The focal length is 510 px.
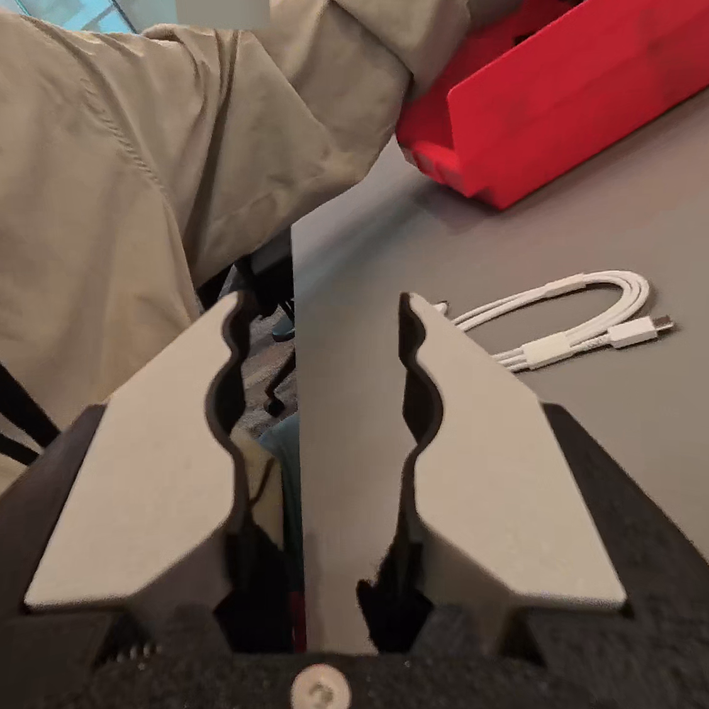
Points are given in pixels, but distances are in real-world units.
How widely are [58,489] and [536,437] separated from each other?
76 mm

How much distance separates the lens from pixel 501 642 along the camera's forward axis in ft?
0.222

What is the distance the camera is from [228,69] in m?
0.395

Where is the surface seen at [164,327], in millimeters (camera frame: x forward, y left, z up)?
(332, 127, 19)

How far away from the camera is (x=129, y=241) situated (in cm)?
33.0

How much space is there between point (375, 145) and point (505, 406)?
1.352ft

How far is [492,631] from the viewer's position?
6.7 centimetres

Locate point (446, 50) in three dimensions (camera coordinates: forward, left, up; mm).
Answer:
(433, -78, 261)

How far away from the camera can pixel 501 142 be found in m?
0.375

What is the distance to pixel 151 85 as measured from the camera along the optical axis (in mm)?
368

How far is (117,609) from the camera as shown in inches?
2.39

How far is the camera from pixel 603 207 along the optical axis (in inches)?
13.18

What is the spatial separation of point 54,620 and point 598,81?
1.424ft

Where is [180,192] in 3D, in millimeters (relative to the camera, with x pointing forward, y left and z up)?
(387, 136, 127)

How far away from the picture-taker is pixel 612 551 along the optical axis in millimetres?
69

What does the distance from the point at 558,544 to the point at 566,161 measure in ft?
1.282
